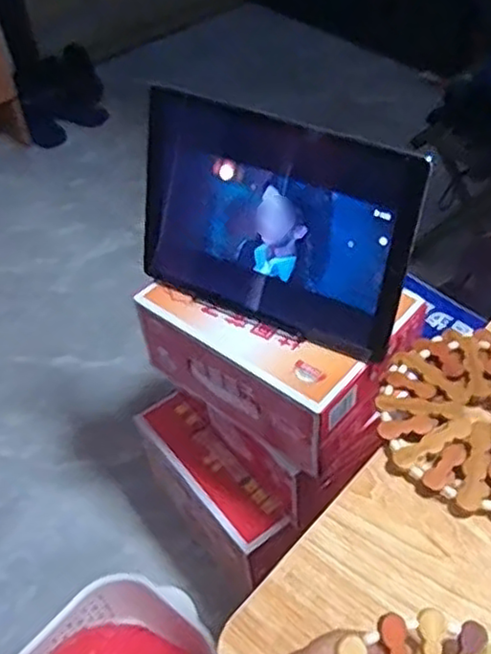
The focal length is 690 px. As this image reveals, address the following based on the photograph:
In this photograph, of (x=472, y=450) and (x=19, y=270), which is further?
(x=19, y=270)

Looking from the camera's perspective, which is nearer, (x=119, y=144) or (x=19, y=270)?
(x=19, y=270)

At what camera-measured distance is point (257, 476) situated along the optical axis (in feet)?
2.685

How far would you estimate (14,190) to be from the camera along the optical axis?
1.681 m

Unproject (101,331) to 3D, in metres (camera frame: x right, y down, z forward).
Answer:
(-0.271, 0.007, 1.356)

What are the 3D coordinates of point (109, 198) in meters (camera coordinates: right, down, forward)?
(-0.312, -0.301, 1.644)

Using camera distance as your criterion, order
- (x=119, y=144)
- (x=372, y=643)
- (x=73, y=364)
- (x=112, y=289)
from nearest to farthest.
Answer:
1. (x=372, y=643)
2. (x=73, y=364)
3. (x=112, y=289)
4. (x=119, y=144)

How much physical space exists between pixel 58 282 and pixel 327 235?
938mm

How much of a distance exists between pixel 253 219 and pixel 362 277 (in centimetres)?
13.0

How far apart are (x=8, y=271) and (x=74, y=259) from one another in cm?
13.3

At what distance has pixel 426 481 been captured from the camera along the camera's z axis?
19.26 inches

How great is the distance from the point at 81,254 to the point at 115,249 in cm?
7.4

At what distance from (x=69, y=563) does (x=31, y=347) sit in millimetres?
452

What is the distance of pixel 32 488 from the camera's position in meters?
1.136

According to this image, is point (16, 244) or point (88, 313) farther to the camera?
point (16, 244)

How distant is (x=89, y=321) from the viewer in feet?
4.528

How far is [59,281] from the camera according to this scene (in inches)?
58.44

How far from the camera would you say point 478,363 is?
0.549 m

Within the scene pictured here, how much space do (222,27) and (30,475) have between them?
134.7cm

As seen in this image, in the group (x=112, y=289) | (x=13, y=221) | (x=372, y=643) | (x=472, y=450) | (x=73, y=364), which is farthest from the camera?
(x=13, y=221)

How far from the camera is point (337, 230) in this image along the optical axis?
0.662 metres

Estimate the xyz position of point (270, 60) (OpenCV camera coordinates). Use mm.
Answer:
(71, -738, 1902)

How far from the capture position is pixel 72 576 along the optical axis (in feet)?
3.388
